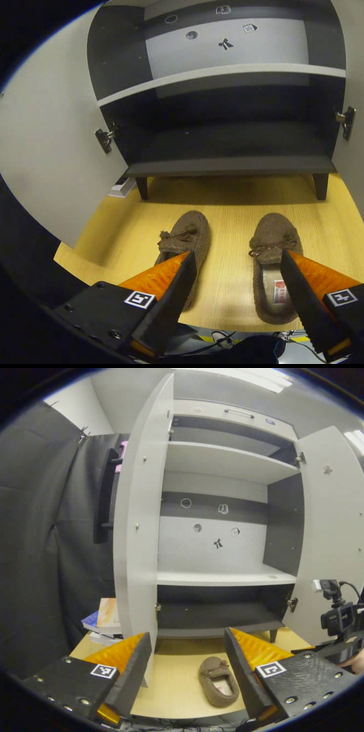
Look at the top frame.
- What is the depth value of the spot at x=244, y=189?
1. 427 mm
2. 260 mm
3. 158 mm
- 1
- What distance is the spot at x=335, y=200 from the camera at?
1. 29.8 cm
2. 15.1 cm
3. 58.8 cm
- 1
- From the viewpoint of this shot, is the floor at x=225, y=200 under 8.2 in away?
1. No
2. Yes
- 1
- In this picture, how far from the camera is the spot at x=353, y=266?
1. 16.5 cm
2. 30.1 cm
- 1
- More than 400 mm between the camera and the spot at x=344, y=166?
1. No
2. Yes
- 1
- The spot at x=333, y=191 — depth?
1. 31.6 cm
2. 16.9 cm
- 1
